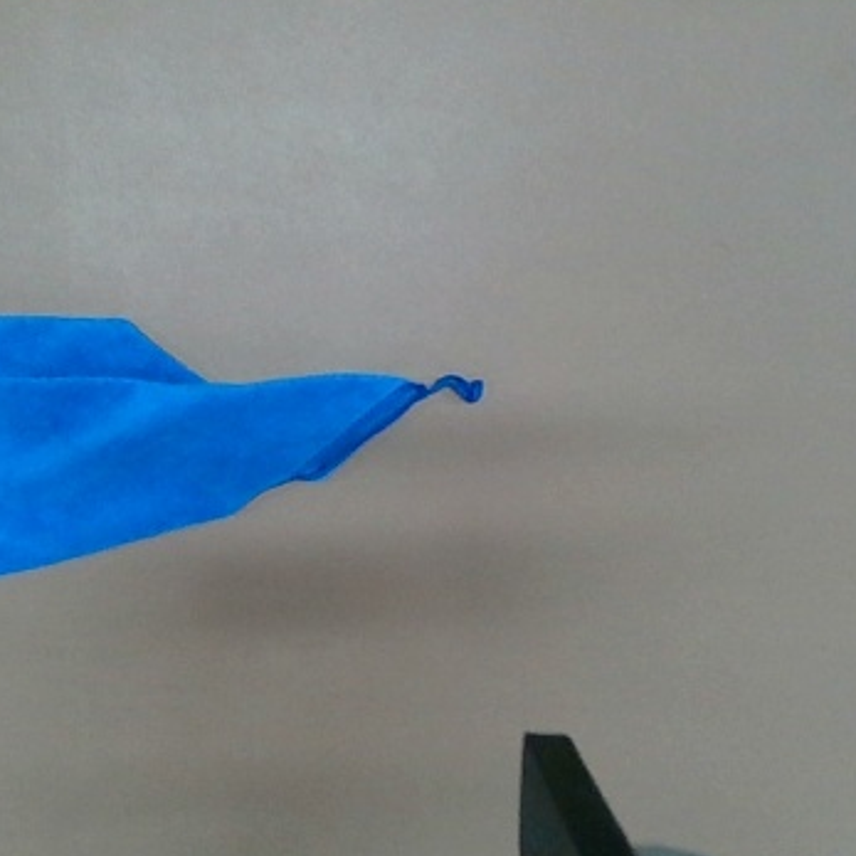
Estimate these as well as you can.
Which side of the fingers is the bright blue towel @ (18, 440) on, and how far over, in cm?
That's 15.4 cm to the left.
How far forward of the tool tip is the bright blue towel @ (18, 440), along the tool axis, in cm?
38.6 cm forward.
